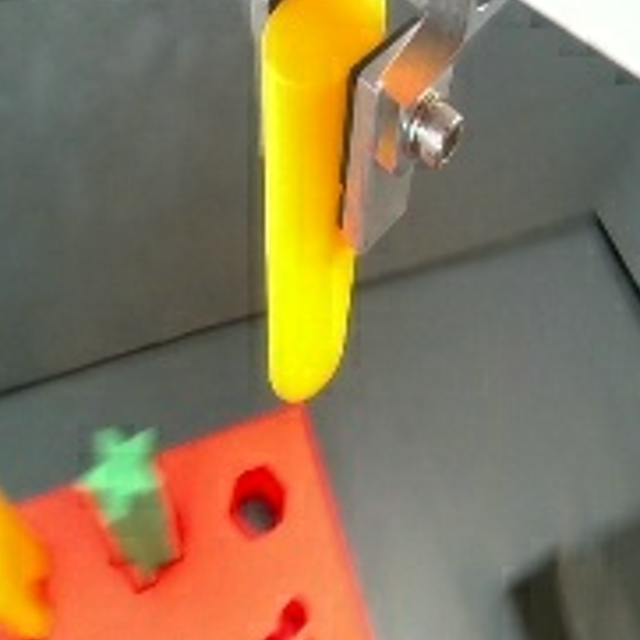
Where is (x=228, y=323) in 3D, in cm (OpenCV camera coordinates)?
(-7.8, 0.2, 46.6)

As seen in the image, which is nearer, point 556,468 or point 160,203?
point 160,203

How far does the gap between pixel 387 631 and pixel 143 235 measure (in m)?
0.28

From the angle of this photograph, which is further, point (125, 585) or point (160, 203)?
point (160, 203)

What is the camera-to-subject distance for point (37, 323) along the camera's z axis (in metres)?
0.41

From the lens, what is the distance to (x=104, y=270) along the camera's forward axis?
41.7 cm

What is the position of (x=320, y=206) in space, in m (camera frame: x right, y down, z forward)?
(0.000, -0.021, 0.133)

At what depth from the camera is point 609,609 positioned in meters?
0.41

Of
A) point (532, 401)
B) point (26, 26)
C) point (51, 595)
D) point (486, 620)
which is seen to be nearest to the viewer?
point (51, 595)

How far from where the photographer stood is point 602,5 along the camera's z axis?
0.07 m

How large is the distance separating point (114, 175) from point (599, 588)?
0.42m

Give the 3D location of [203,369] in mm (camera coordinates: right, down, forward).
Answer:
(-95, 30, 447)

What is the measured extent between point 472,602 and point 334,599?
11.9 cm

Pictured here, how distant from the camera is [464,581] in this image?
1.347ft

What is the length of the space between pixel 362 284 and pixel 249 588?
0.760 feet

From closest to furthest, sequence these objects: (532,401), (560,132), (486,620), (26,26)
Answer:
(26,26) < (486,620) < (532,401) < (560,132)

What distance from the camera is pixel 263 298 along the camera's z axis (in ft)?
1.53

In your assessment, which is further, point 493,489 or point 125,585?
point 493,489

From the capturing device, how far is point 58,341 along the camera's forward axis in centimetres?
41.7

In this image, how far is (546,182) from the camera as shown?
53.1 cm

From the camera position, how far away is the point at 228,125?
42.3 cm

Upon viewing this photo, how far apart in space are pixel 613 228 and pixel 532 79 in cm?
14.4

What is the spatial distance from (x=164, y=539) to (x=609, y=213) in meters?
0.48
